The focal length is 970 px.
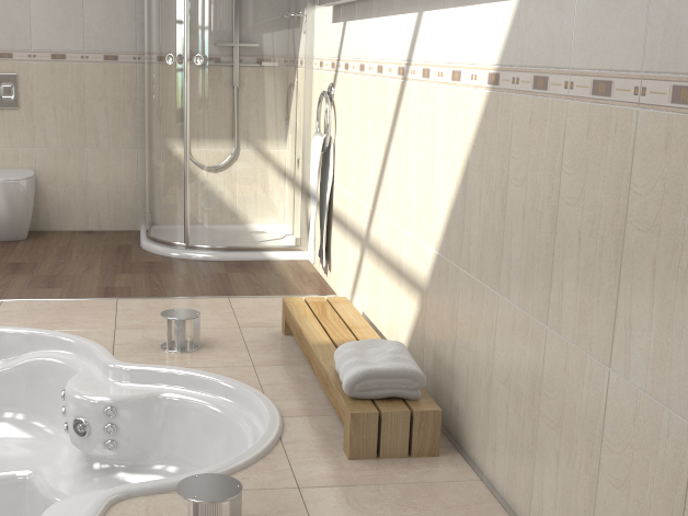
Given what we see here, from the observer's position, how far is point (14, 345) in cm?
371

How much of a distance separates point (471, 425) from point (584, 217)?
879 millimetres

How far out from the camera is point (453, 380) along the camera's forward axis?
2878 millimetres

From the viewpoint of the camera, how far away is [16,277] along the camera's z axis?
4.61 metres

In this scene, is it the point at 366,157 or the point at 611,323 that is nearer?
the point at 611,323

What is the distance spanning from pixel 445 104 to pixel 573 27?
0.86 metres

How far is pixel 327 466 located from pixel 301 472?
83 mm

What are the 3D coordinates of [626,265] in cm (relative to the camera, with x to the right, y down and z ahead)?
(53, 2, 188)

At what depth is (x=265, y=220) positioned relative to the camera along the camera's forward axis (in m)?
5.21

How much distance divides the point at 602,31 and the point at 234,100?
3.27 meters

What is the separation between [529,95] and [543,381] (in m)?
0.67

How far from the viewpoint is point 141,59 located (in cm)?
574

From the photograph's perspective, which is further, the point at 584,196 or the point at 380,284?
the point at 380,284

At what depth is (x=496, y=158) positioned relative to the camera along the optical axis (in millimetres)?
2530

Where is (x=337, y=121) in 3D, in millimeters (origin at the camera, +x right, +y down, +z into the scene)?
(-30, -626, 4479)

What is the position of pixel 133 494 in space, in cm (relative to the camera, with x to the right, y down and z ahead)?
(-53, 59, 238)

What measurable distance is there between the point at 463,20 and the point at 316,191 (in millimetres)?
1893

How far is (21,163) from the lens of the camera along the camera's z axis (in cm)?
571

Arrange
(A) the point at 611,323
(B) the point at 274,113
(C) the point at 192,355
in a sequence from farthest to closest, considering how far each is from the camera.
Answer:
(B) the point at 274,113, (C) the point at 192,355, (A) the point at 611,323

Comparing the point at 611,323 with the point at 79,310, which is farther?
the point at 79,310

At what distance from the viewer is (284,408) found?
120 inches

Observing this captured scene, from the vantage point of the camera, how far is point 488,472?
2593 millimetres

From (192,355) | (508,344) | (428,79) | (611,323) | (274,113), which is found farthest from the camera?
(274,113)
